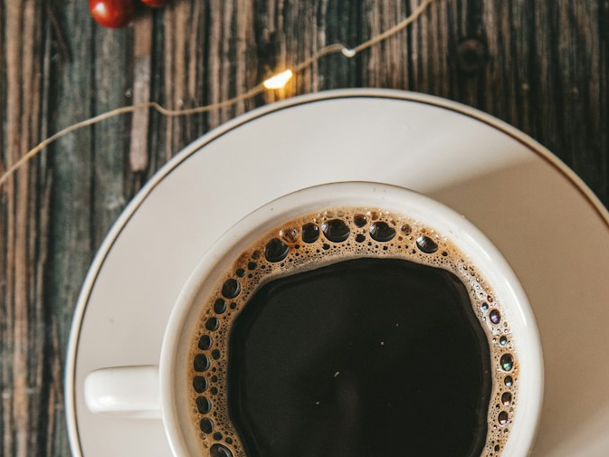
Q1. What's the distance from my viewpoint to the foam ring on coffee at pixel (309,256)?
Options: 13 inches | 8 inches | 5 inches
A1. 13 inches

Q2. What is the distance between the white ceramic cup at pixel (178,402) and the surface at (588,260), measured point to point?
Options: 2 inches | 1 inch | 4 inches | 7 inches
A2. 4 inches

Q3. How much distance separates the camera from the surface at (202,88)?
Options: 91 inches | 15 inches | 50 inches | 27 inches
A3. 15 inches

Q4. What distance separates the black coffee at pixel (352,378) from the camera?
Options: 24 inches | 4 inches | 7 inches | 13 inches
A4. 13 inches

